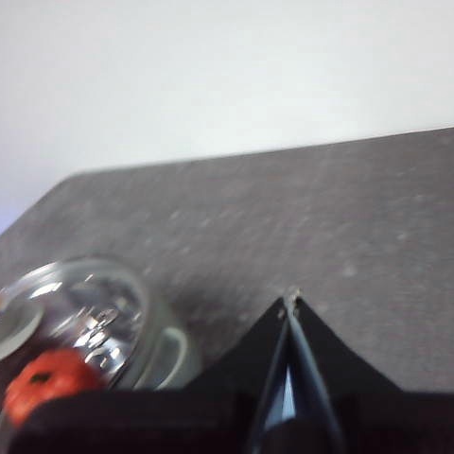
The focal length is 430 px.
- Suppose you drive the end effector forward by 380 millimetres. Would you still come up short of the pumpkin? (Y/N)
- N
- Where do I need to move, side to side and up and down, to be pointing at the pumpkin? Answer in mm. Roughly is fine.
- Left 214 millimetres, down 199 millimetres
